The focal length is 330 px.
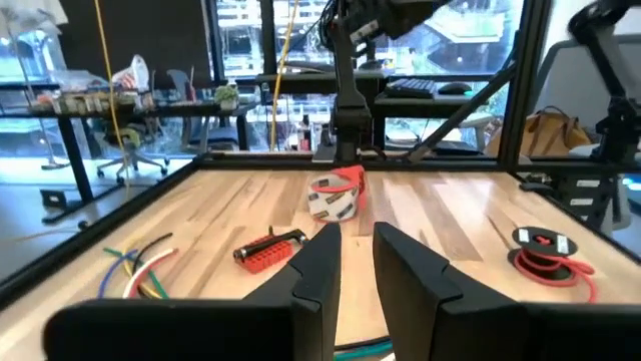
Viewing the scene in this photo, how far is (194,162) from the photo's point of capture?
785mm

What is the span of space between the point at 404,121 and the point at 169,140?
2.948 m

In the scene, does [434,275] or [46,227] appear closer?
[434,275]

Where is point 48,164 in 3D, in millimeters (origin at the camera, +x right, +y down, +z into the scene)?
(-3136, -213, 3657)

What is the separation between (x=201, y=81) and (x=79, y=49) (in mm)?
1262

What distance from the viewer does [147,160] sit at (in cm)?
343.1

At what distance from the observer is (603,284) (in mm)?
359

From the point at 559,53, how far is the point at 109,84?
8.635ft

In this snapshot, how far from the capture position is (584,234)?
0.462 m

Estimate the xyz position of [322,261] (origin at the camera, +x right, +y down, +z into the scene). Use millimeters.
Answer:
(0, 18, 75)

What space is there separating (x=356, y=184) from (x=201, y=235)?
0.249 meters

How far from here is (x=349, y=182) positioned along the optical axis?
1.806 feet

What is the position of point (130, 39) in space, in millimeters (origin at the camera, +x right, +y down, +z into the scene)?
(-1935, -1445, 3222)

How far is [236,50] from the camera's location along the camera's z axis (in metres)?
3.421

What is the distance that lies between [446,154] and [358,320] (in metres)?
0.600

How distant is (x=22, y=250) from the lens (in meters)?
2.107

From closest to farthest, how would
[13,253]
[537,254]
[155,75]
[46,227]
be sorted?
1. [537,254]
2. [13,253]
3. [46,227]
4. [155,75]

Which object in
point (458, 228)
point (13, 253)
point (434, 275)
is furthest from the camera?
point (13, 253)

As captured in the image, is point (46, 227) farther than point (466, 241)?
Yes

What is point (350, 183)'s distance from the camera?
55.1cm

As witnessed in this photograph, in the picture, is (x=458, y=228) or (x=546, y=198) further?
(x=546, y=198)

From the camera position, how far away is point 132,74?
3.122 meters

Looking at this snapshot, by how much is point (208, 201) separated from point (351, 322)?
0.394m
